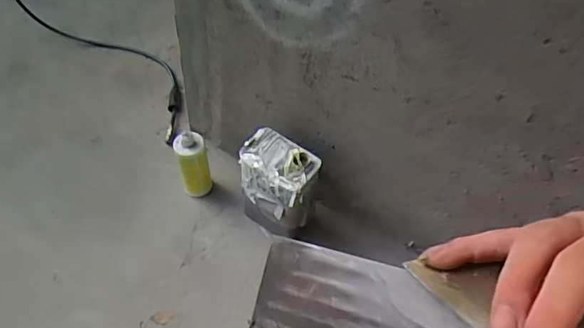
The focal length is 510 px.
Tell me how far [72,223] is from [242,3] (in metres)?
0.745

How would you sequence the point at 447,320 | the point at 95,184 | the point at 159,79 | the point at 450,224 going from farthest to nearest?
the point at 159,79
the point at 95,184
the point at 450,224
the point at 447,320

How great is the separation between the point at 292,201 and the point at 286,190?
0.028 meters

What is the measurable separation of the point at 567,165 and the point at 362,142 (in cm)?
43.6

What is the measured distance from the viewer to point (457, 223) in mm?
1205

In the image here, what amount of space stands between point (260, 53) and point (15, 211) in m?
0.770

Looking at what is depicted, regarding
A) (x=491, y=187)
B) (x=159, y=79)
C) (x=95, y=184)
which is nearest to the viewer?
(x=491, y=187)

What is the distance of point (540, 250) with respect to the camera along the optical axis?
22.9 centimetres

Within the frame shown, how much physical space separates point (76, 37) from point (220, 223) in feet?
2.849

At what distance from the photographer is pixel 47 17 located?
165.5cm

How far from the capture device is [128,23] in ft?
5.598

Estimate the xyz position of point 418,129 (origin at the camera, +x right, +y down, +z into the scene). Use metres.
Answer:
(0.275, -0.075, 1.122)

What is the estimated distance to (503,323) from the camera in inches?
8.85

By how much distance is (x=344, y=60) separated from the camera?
3.460ft

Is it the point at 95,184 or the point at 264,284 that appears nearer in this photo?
the point at 264,284

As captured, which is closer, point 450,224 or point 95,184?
point 450,224

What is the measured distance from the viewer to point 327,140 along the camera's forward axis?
1255 mm

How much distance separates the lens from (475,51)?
903 millimetres

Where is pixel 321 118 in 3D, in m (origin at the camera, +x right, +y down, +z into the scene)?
(0.069, -0.108, 1.208)

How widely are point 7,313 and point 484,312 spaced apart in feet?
4.026

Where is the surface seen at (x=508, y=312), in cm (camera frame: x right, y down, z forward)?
(9.5, 6.5, 22.5)

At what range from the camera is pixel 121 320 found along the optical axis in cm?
124.2

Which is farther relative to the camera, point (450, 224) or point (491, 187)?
point (450, 224)
